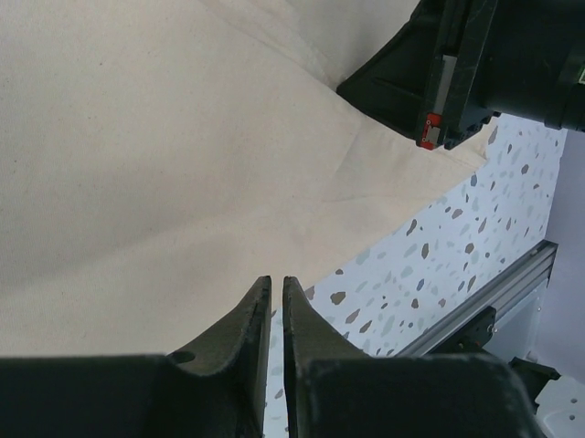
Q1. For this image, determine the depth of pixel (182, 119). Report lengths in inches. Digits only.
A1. 8.1

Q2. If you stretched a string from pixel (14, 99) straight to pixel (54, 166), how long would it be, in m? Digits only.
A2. 0.034

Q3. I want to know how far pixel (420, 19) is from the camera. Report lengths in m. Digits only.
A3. 0.186

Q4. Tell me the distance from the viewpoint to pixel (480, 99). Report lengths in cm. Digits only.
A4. 18.1

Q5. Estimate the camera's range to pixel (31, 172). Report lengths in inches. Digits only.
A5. 6.9

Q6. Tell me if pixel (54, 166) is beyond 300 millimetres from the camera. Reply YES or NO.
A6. NO

